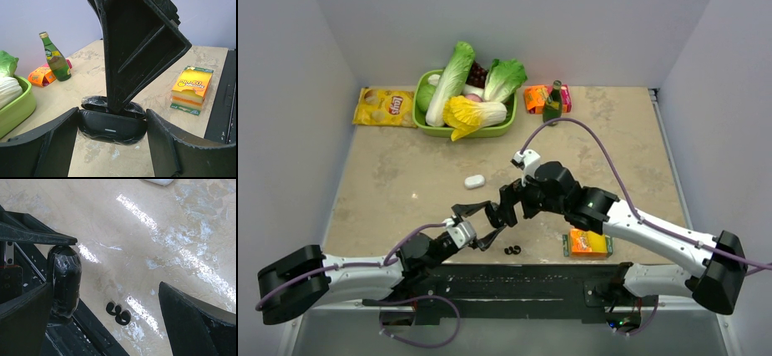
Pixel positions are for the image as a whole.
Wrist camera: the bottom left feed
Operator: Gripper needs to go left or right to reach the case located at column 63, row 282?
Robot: left
